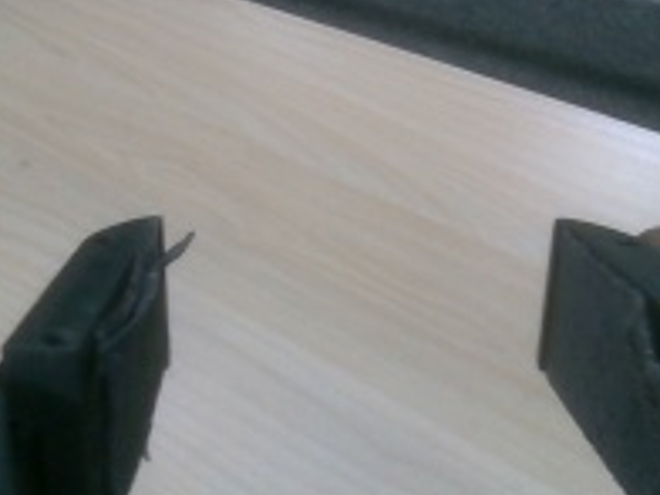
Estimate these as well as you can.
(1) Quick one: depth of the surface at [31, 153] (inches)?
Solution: 17.9 in.
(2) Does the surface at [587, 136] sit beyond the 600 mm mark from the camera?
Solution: Nope.
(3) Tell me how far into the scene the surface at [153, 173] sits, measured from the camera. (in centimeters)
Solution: Maybe 43.5 cm.
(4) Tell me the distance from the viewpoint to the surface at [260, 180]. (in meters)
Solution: Close to 0.425 m.
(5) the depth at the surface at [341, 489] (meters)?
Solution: The camera is 0.314 m from the surface at [341, 489].
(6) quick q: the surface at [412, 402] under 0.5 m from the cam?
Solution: Yep.
